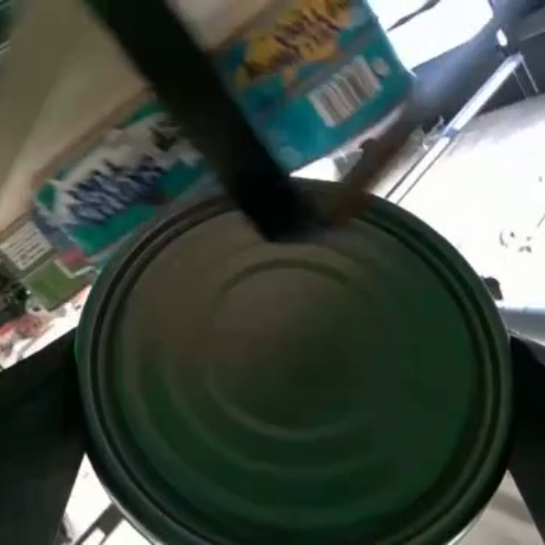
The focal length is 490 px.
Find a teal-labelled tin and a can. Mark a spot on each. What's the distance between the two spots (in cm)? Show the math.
Teal-labelled tin: at (302, 108), depth ~ 20.8 cm
Can: at (294, 365), depth ~ 9.6 cm
Difference across the image ~ 8.9 cm
Depth difference = 20.8 - 9.6 = 11.2 cm
Straight-line distance = sqrt(difference across the image**2 + depth difference**2) = sqrt(8.9**2 + 11.2**2) = 14.3 cm
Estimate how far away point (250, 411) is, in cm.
9.2
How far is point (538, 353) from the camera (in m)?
0.090
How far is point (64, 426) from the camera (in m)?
0.085
